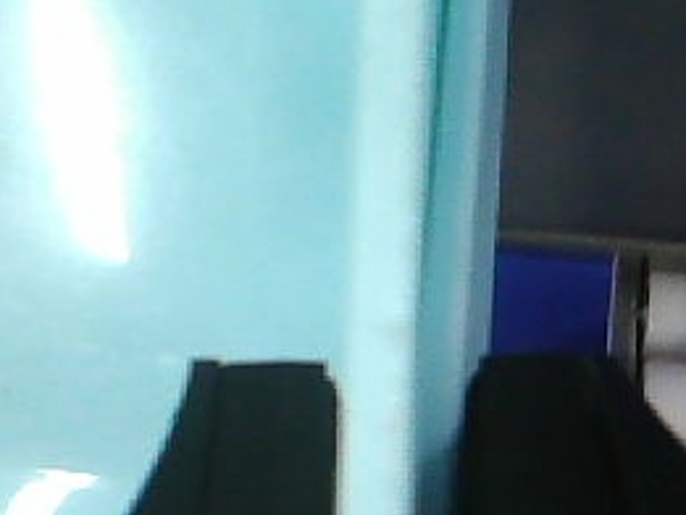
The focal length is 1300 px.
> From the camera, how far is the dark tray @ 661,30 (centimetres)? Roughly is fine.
Roughly 52 cm from the viewpoint.
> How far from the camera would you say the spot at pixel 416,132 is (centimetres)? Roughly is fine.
I'd say 12 cm.
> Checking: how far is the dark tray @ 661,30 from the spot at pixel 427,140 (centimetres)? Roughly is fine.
Roughly 43 cm.
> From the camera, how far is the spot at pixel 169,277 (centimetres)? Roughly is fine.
Close to 20 cm.
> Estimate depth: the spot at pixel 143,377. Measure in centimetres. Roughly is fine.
21 cm from the camera.
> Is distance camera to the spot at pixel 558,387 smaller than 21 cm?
yes
